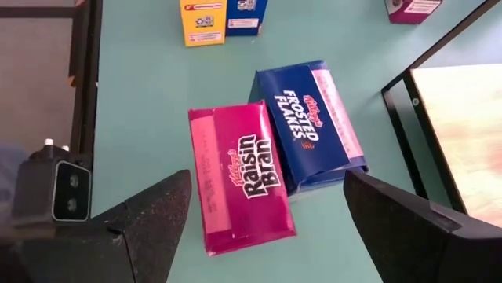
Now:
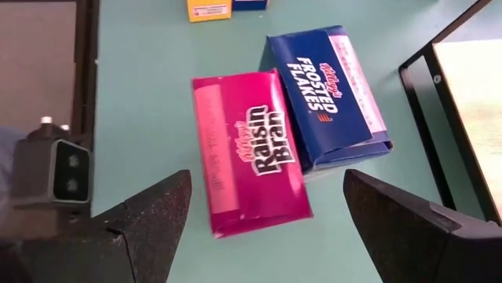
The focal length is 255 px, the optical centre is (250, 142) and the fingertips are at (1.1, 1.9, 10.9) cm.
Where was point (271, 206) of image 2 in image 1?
[259, 225]
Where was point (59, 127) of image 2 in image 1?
[60, 148]
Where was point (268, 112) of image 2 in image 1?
[257, 140]
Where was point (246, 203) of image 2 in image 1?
[237, 224]
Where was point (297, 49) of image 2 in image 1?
[283, 82]
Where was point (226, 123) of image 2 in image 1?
[219, 151]
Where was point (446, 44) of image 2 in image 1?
[423, 69]
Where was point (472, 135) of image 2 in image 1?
[447, 153]
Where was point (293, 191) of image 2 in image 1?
[279, 212]
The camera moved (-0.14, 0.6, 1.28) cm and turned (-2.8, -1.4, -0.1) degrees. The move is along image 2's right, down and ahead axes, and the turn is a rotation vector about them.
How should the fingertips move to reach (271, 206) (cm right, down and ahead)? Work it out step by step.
Same point in image 1: (259, 225)
Lens distortion: small
Corrected for the turn = (259, 225) rotated by (2.8, 1.4, 0.1) degrees = (265, 212)
Shift in x = 265 − 271 = -6 px, too small to triangulate
Depth ≈ 9.9 cm
Right of the camera = (x − centre x) × depth ÷ focal length = (271 − 250) × 9.9 ÷ 255 = 0.8 cm
Down from the camera = (y − centre y) × depth ÷ focal length = (206 − 142) × 9.9 ÷ 255 = 2.5 cm
Offset = (right, down, depth) − fingertips = (0.8, 2.5, 9.9) − (1.1, 1.9, 10.9) = (-0.3, 0.6, -1.0) cm
If I closed now, would that point be between the fingertips? yes
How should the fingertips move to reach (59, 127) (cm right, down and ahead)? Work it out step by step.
Same point in image 1: (60, 148)
Lens distortion: small
Corrected for the turn = (60, 148) rotated by (2.8, 1.4, 0.1) degrees = (70, 135)
Shift in x = 70 − 59 = 11 px
Pixels from centre = 70 − 250 = -180 px
Depth = (focal length × move right − pixels from centre × move ahead) ÷ shift = (255 × (-0.14) − (-180) × 1.28) ÷ 11 = (-35.7 − (-230.4)) ÷ 11 = 194.7 ÷ 11 = 17.7 cm
Right of the camera ≈ -13.5 cm
Down from the camera ≈ -1.0 cm
Offset = (right, down, depth) − fingertips = (-13.5, -1.0, 17.7) − (1.1, 1.9, 10.9) = (-14.6, -2.9, 6.8) cm
If I closed now, would that point be between the fingertips? no
